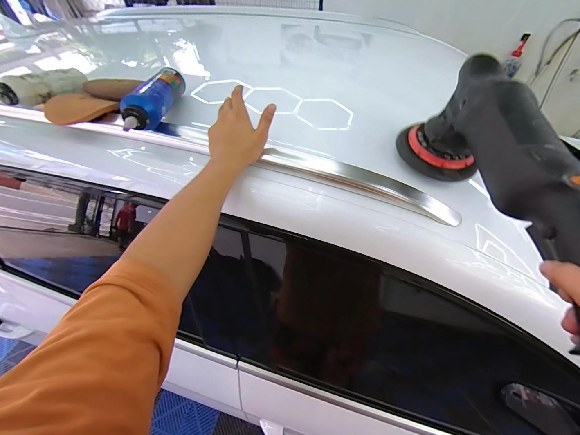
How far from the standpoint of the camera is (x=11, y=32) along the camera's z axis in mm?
1007

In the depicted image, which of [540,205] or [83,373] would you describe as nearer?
[83,373]

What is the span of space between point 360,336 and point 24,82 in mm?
1079

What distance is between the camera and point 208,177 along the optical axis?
387 millimetres

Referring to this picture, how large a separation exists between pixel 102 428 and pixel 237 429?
1584 millimetres

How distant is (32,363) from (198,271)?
0.562 feet

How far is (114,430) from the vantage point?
7.20 inches

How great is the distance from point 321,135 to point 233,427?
2.628m

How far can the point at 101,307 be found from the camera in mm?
232

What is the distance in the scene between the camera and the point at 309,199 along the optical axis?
50.5 centimetres

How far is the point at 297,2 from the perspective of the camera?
7.406 ft

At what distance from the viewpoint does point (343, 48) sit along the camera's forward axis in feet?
7.728

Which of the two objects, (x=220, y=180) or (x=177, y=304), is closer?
(x=177, y=304)

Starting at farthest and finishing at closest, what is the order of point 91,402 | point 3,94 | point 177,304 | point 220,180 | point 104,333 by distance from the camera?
point 3,94
point 220,180
point 177,304
point 104,333
point 91,402

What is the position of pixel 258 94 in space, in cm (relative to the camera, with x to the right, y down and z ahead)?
(-24.8, -96.3, 194.5)

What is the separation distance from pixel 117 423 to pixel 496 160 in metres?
0.466

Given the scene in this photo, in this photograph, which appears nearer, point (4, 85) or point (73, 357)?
point (73, 357)

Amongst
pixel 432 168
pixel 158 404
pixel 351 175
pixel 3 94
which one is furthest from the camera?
pixel 158 404

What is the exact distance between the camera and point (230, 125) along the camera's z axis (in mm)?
411

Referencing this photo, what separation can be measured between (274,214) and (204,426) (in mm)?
1552

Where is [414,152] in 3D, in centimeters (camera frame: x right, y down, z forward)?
(22.9, -11.9, 45.5)

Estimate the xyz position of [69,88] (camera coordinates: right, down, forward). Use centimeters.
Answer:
(-51.6, -30.2, 58.3)

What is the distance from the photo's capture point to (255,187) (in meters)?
0.453
